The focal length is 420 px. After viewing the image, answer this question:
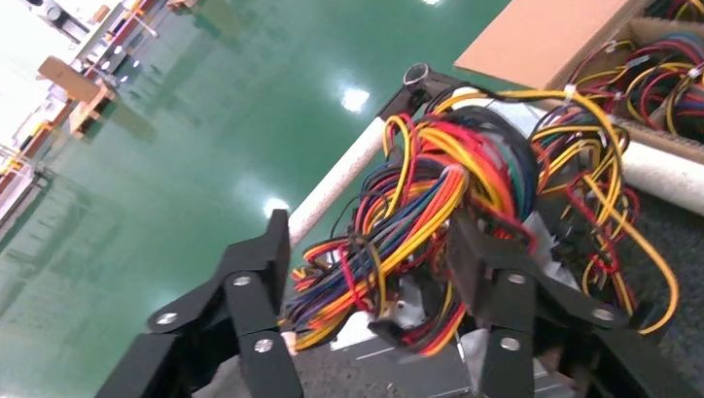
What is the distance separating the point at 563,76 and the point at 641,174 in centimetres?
12.8

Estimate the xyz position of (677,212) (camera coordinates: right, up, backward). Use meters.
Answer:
(0.227, -0.009, -0.298)

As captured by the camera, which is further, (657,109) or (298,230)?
(298,230)

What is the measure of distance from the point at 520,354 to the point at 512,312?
0.015 meters

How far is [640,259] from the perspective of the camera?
294mm

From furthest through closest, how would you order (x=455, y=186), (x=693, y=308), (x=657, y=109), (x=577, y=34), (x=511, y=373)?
(x=577, y=34) > (x=657, y=109) > (x=693, y=308) > (x=455, y=186) > (x=511, y=373)

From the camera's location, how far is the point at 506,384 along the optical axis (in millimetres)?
83

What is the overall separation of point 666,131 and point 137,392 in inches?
14.80

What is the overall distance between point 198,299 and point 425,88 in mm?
398

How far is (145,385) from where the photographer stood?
0.082 meters

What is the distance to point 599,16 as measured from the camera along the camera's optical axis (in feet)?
1.288

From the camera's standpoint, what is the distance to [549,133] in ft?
0.742

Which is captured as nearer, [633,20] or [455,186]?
[455,186]

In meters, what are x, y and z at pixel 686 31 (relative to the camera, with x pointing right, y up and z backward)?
(0.268, 0.135, -0.348)

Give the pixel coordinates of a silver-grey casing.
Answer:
[436,373]

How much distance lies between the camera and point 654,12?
0.368m

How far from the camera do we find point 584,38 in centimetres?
39.0

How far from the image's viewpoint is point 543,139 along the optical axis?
0.752 feet
